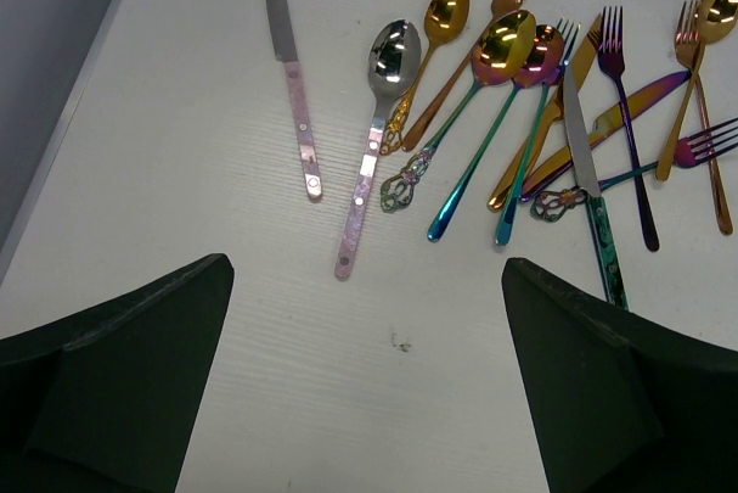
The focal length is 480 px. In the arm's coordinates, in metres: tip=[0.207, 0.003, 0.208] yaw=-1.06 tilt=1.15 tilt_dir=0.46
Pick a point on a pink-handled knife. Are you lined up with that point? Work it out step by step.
Pink-handled knife: pixel (280, 18)
Where the gripper would land if lowered straight down: (348, 307)
Gap right in the image ≈ -0.062 m
Gap up in the image ≈ 0.235 m
Image right, in the arm's axes = (cos(yaw), sin(yaw)) = (cos(-1.06), sin(-1.06)) = (0.489, -0.872)
Image up, in the arm's axes = (-sin(yaw), cos(yaw)) = (0.872, 0.489)
Move = gap right × image right + gap up × image up = -0.062 × (0.489, -0.872) + 0.235 × (0.872, 0.489) = (0.175, 0.169) m
New position = tip + move = (0.207, 0.003) + (0.175, 0.169) = (0.382, 0.172) m
Distance to move = √(0.175² + 0.169²) = 0.243 m
Lined up (within 0.02 m)? 0.243 ≥ 0.02, so no
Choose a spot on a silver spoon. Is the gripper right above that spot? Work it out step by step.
Silver spoon: pixel (395, 52)
Where the gripper would land if lowered straight down: (348, 307)
Gap right in the image ≈ 0.032 m
Gap up in the image ≈ 0.194 m
Image right, in the arm's axes = (cos(yaw), sin(yaw)) = (cos(-1.06), sin(-1.06)) = (0.489, -0.872)
Image up, in the arm's axes = (-sin(yaw), cos(yaw)) = (0.872, 0.489)
Move = gap right × image right + gap up × image up = 0.032 × (0.489, -0.872) + 0.194 × (0.872, 0.489) = (0.185, 0.067) m
New position = tip + move = (0.207, 0.003) + (0.185, 0.067) = (0.392, 0.070) m
Distance to move = √(0.185² + 0.067²) = 0.197 m
Lined up (within 0.02 m)? 0.197 ≥ 0.02, so no
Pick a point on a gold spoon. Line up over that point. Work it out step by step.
Gold spoon: pixel (503, 46)
Where the gripper would land if lowered straight down: (348, 307)
Gap right in the image ≈ 0.119 m
Gap up in the image ≈ 0.205 m
Image right, in the arm's axes = (cos(yaw), sin(yaw)) = (cos(-1.06), sin(-1.06)) = (0.489, -0.872)
Image up, in the arm's axes = (-sin(yaw), cos(yaw)) = (0.872, 0.489)
Move = gap right × image right + gap up × image up = 0.119 × (0.489, -0.872) + 0.205 × (0.872, 0.489) = (0.237, -0.004) m
New position = tip + move = (0.207, 0.003) + (0.237, -0.004) = (0.444, -0.001) m
Distance to move = √(0.237² + (-0.004)²) = 0.237 m
Lined up to begin with (within 0.02 m)? 0.237 ≥ 0.02, so no
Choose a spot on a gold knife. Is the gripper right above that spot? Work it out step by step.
Gold knife: pixel (585, 55)
Where the gripper would land if lowered straight down: (348, 307)
Gap right in the image ≈ 0.201 m
Gap up in the image ≈ 0.218 m
Image right, in the arm's axes = (cos(yaw), sin(yaw)) = (cos(-1.06), sin(-1.06)) = (0.489, -0.872)
Image up, in the arm's axes = (-sin(yaw), cos(yaw)) = (0.872, 0.489)
Move = gap right × image right + gap up × image up = 0.201 × (0.489, -0.872) + 0.218 × (0.872, 0.489) = (0.288, -0.069) m
New position = tip + move = (0.207, 0.003) + (0.288, -0.069) = (0.495, -0.066) m
Distance to move = √(0.288² + (-0.069)²) = 0.296 m
Lined up (within 0.02 m)? 0.296 ≥ 0.02, so no
